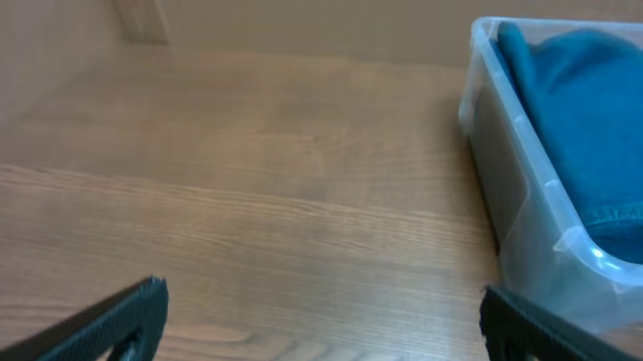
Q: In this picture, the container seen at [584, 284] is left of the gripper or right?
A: Hmm, right.
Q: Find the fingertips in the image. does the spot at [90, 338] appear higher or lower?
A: In the image, the spot at [90, 338] appears lower than the fingertips.
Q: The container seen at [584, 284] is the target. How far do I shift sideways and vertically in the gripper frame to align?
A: To line the gripper up with the container seen at [584, 284] in its own frame, it should move 18.0 cm to the right and 8.9 cm down.
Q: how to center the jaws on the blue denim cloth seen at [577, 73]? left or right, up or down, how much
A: 28.9 cm to the right and 2.1 cm up to line up with the blue denim cloth.
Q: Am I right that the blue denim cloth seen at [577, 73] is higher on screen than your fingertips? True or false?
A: True.
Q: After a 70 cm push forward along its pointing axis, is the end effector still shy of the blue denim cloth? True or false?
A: False
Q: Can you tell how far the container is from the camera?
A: The camera is 22.2 cm from the container.
